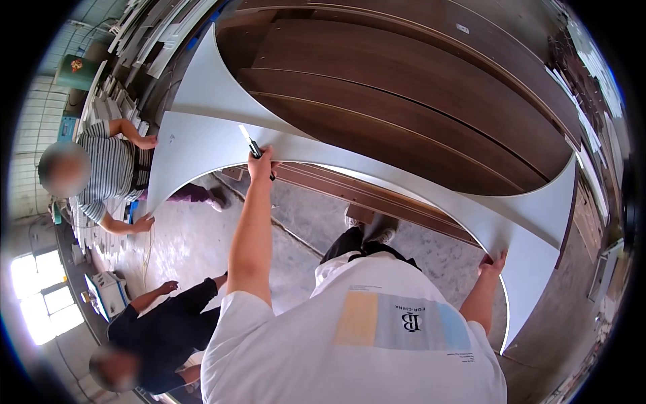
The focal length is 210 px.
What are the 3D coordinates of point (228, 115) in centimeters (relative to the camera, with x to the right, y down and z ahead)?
(-33.1, -31.1, 61.8)

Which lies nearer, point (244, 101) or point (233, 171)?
point (244, 101)

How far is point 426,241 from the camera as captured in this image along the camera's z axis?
143.1 cm

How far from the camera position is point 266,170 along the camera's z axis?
1.859ft

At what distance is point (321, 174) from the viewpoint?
65.8 cm

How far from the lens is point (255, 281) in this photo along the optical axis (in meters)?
0.38

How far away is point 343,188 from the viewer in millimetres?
685

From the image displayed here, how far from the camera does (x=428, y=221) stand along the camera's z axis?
0.64 metres

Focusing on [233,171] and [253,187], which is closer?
[253,187]

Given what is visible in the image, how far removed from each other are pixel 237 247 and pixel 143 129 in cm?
213.2

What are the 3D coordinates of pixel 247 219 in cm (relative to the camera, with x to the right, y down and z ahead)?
(-17.9, 3.4, 46.6)

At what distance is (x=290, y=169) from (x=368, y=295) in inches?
19.88

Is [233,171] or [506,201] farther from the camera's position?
[233,171]

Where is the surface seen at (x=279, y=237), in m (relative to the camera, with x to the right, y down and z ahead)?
(-0.332, 0.250, 1.532)

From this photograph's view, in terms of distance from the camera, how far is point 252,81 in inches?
25.30

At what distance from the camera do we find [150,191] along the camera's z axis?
2.439 ft

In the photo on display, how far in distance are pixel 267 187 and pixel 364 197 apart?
32.2 centimetres

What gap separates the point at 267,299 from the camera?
1.168 feet

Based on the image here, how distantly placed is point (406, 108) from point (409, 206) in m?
0.31

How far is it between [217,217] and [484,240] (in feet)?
5.92

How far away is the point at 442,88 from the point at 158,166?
116.3 cm
